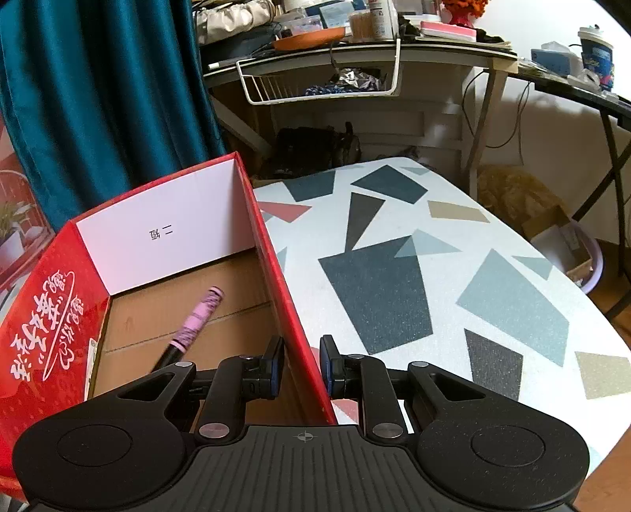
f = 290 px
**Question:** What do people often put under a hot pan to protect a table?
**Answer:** a trivet

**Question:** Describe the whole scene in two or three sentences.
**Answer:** A black two-fingered gripper reaches over a table covered with a white cloth patterned with grey, teal, beige and pink shapes, beside an open red box with a pink and black tube-shaped item in it. A teal curtain hangs at the upper left. Behind the table, a cluttered desk with a white wire rack under its top stands near a white wall.

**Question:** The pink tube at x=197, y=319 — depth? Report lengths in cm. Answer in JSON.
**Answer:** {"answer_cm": 24.5}

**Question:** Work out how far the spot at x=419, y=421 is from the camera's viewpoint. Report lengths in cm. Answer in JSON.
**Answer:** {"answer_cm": 7.1}

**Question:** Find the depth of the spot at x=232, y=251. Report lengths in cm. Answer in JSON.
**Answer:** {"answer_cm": 34.2}

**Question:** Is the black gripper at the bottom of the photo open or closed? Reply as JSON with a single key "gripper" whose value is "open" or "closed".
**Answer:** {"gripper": "open"}

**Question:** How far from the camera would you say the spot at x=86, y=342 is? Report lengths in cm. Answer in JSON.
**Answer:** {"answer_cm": 21.7}

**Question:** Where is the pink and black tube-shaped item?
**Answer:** inside the open red box

